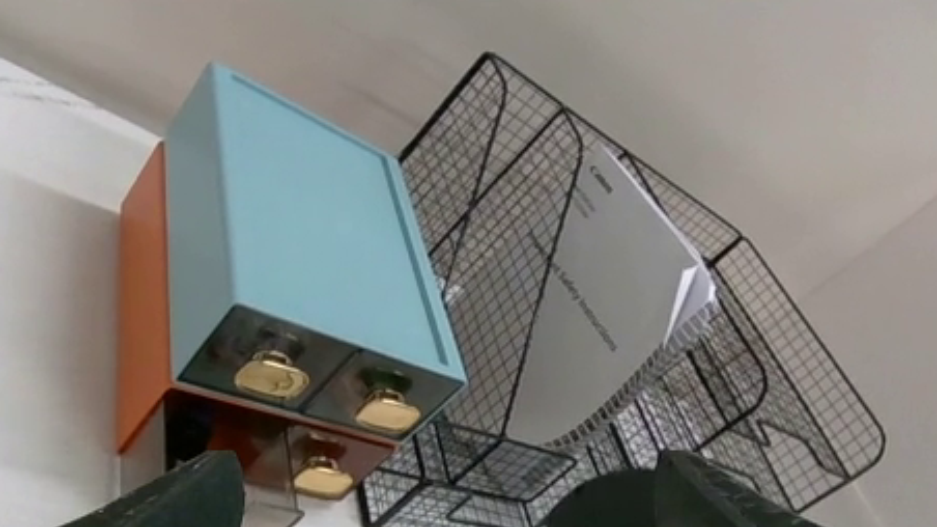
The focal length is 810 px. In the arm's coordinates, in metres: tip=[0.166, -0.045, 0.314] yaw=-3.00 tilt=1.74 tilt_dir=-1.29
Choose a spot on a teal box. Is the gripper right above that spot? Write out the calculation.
Teal box: at (305, 295)
Where the gripper would land: below the image
Error right in the image ≈ 0.022 m
Error up in the image ≈ 0.277 m
Image right, in the arm's axes = (cos(yaw), sin(yaw)) = (cos(-3.00), sin(-3.00)) = (-0.990, -0.141)
Image up, in the arm's axes = (-sin(yaw), cos(yaw)) = (0.141, -0.990)
Move = error right × image right + error up × image up = 0.022 × (-0.990, -0.141) + 0.277 × (0.141, -0.990) = (0.017, -0.277) m
Target = tip + move = (0.166, -0.045) + (0.017, -0.277) = (0.183, -0.322) m
Length of the move = √(0.017² + (-0.277)²) = 0.278 m
Lined up (within 0.02 m)? 0.278 ≥ 0.02, so no
